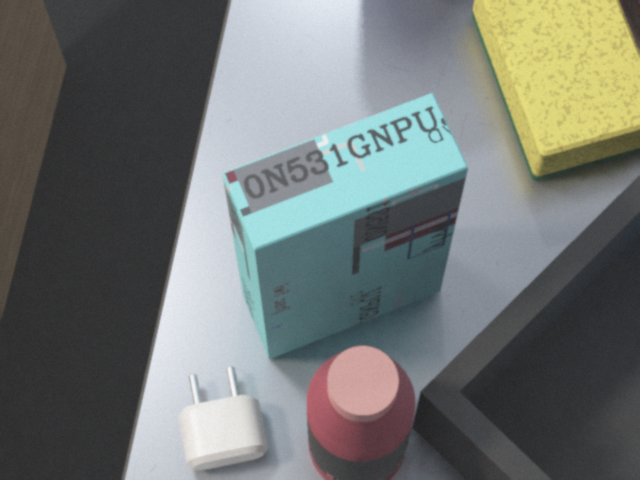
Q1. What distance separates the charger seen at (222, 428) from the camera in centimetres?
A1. 77.0

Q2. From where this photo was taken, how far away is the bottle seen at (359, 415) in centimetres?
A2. 66.6

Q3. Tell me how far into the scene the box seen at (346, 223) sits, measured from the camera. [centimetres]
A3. 65.7

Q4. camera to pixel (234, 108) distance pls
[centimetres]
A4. 85.0

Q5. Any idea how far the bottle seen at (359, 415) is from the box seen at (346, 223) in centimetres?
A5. 8.1

